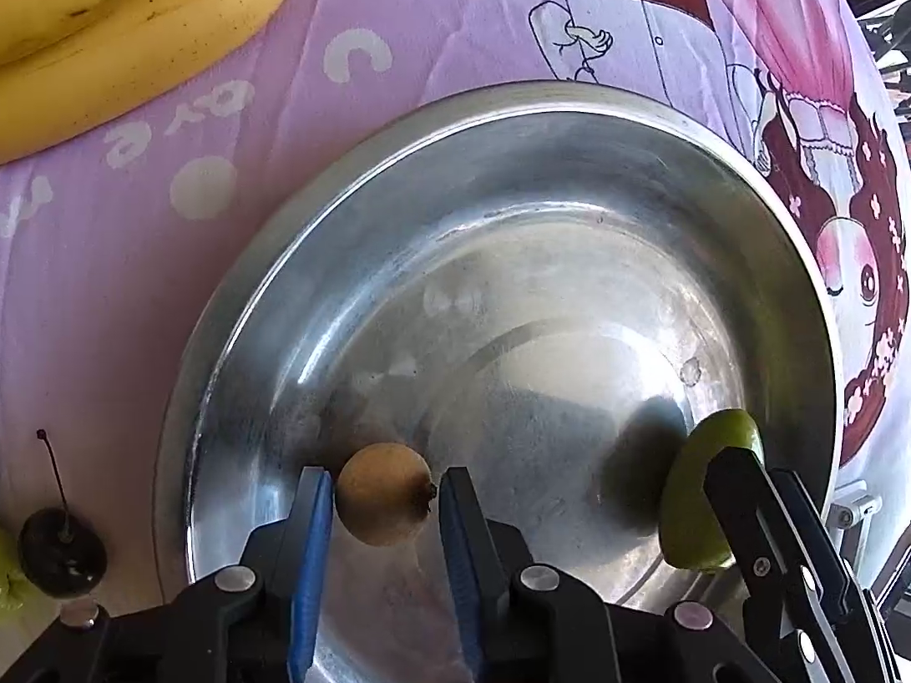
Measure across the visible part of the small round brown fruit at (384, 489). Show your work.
Real span ~ 2.7 cm
Endpoints: (384, 442), (384, 546)
Span in pixels = 546 - 442 = 104 px
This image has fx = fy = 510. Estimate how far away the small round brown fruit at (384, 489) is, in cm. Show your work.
Distance = focal length * real span / span in pixels = 510 * 2.7 / 104 = 13.2 cm
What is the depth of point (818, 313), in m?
0.134
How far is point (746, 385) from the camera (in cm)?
16.1
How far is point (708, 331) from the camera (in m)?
0.158
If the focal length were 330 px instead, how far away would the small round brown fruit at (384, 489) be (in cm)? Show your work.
Distance = focal length * real span / span in pixels = 330 * 2.7 / 104 = 8.6 cm
